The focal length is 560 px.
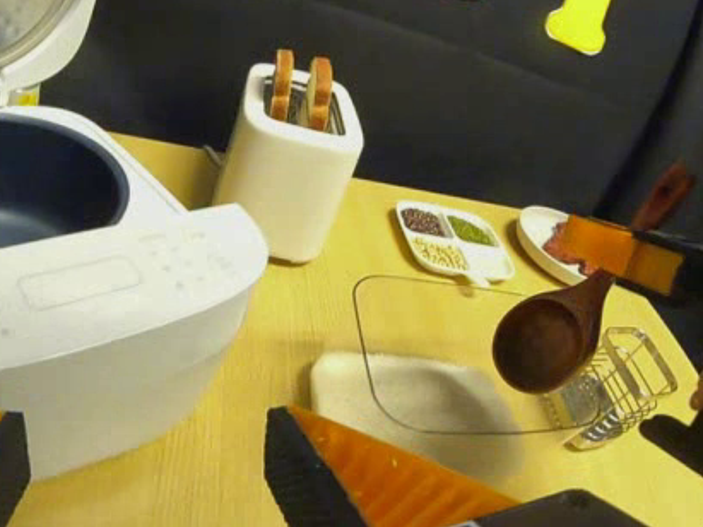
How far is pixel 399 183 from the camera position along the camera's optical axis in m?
0.913

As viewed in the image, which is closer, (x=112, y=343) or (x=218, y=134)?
(x=112, y=343)

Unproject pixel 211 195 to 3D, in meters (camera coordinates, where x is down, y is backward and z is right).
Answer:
(-0.095, -0.659, -0.174)

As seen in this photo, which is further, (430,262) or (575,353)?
(430,262)

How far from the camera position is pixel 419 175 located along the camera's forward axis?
0.913 m

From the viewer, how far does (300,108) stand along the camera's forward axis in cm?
54.0

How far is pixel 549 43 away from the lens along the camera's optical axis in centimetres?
82.3

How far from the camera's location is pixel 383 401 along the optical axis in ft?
1.516

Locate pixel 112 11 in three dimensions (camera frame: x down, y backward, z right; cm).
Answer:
(-38.5, -60.6, -30.2)

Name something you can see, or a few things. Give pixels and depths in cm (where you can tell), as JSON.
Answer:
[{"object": "rice cooker", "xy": [21, 266], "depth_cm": 20.5}, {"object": "clear rice container", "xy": [440, 365]}]

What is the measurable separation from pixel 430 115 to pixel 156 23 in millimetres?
452

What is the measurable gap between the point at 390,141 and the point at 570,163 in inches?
15.61

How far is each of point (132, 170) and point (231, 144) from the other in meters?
0.179

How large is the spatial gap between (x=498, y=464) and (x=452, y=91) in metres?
0.626

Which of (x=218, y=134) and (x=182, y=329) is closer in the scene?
(x=182, y=329)

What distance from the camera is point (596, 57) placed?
0.869 m

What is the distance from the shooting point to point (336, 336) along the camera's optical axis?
0.539m

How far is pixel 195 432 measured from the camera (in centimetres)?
38.8
